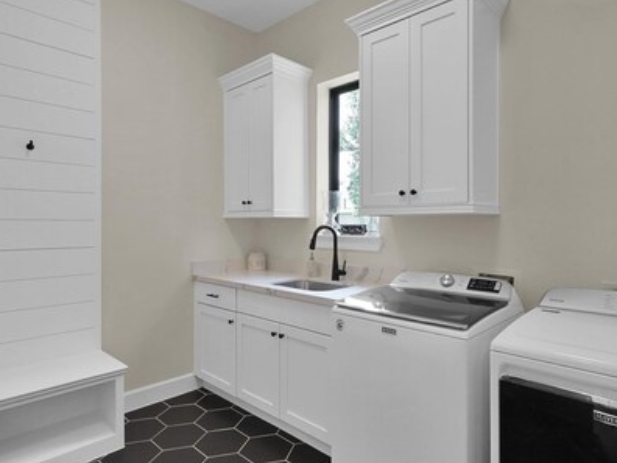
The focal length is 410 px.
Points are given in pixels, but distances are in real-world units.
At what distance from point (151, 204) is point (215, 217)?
0.53 m

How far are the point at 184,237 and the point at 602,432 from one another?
2689 millimetres

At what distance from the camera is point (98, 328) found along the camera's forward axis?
8.74 ft

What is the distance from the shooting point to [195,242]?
125 inches

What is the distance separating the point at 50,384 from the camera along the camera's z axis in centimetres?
210

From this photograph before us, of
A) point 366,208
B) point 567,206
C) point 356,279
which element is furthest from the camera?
point 356,279

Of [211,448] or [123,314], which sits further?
[123,314]

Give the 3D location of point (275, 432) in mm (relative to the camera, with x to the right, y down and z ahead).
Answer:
(-199, 1219, 2487)

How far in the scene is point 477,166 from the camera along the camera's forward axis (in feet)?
6.24

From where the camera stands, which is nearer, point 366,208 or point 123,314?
point 366,208

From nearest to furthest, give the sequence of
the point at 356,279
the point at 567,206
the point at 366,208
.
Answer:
the point at 567,206, the point at 366,208, the point at 356,279

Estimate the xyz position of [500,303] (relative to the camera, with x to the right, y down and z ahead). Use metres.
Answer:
(0.87, 0.32, 1.81)

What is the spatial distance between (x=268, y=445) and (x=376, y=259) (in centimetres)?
127

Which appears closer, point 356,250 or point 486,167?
point 486,167

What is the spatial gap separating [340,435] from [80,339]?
5.75 feet

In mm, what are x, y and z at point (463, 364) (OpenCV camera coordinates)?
(557, 472, 1448)

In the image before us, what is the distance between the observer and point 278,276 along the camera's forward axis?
10.1ft

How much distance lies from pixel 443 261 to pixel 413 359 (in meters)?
0.86

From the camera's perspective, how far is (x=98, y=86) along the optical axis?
8.69 ft

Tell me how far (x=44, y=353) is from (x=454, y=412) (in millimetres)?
2297

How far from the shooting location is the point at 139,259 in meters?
2.86

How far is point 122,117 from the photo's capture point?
2761 mm

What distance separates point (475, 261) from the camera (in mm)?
2158
